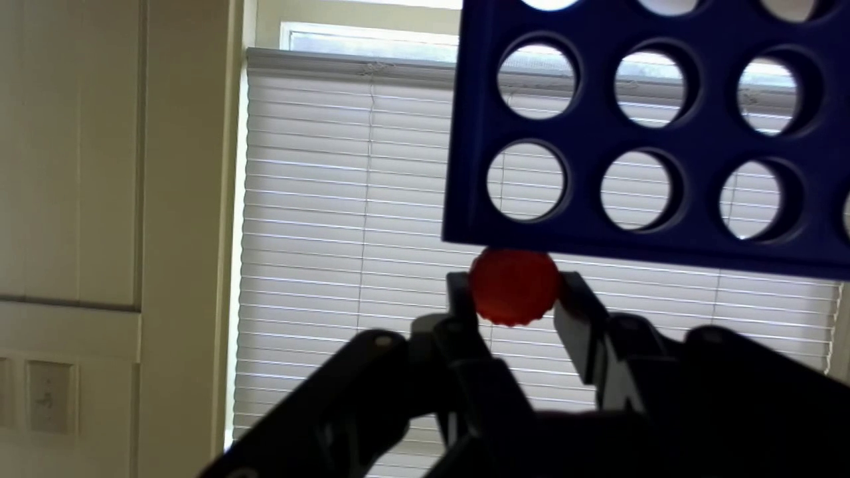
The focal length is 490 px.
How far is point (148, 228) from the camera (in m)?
0.726
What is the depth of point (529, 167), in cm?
71.9
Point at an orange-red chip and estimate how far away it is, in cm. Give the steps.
Position in the image: (514, 279)
Edges: (469, 285), (557, 290)
Span in pixels = sqrt((557 - 469)^2 + (290 - 285)^2) = 88 px
Real span: about 2.9 cm
Distance from the camera = focal length * real span / span in pixels = 490 * 2.9 / 88 = 16.1 cm
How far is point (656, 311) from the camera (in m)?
0.738
